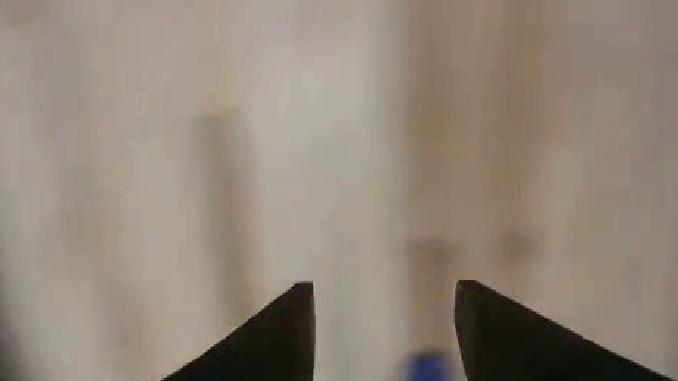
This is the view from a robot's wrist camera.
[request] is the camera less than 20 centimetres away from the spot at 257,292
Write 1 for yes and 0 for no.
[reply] 0
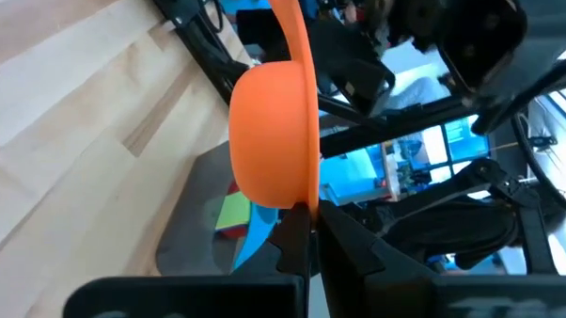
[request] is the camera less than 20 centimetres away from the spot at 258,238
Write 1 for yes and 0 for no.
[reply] 0
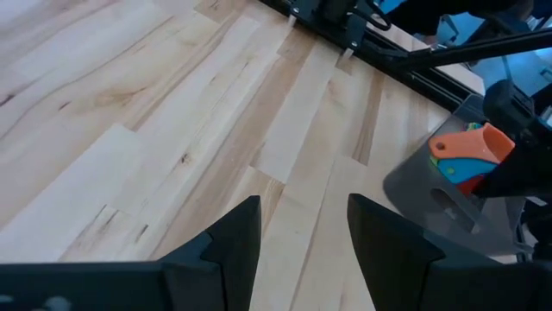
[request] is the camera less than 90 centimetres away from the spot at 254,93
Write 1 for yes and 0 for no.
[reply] 1
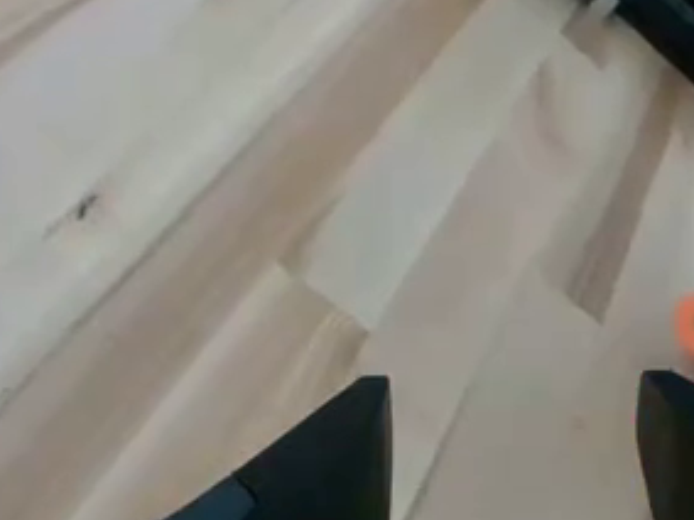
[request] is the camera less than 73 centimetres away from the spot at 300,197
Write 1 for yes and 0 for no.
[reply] 1
